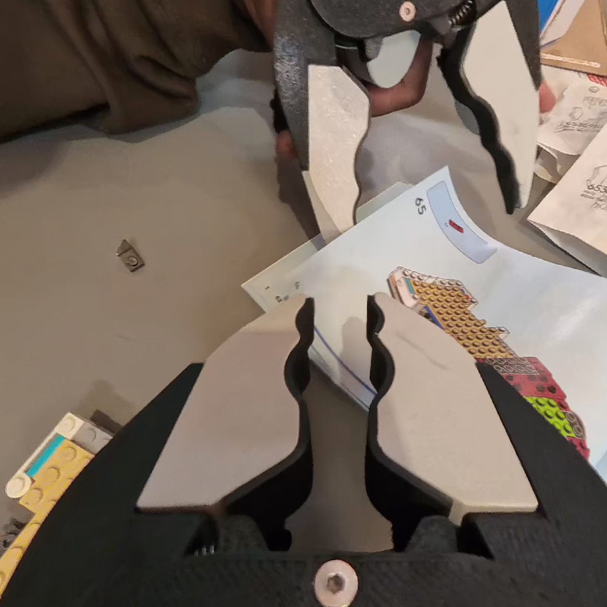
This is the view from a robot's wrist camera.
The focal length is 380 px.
<question>Which one's nearer, the point at (209, 162) or the point at (330, 537)? Format: JSON</question>
<answer>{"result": "point at (330, 537)"}</answer>
<question>Which one's nearer, the point at (226, 24) or the point at (365, 59)? Format: JSON</question>
<answer>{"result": "point at (365, 59)"}</answer>
<question>Which one's nearer, the point at (247, 485) or the point at (287, 48)? Format: JSON</question>
<answer>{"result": "point at (247, 485)"}</answer>
<question>Need depth of the point at (471, 21) from the camera. Give it in meters. Format: JSON</question>
<answer>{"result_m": 0.160}</answer>
<question>Find the real distance, not the image one, between the point at (209, 162) and the point at (226, 24). Give it in meters. Format: JSON</question>
<answer>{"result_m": 0.074}</answer>
<question>Now find how far the point at (365, 59) is from the point at (471, 21). Give it in meters. Format: JSON</question>
<answer>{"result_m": 0.048}</answer>
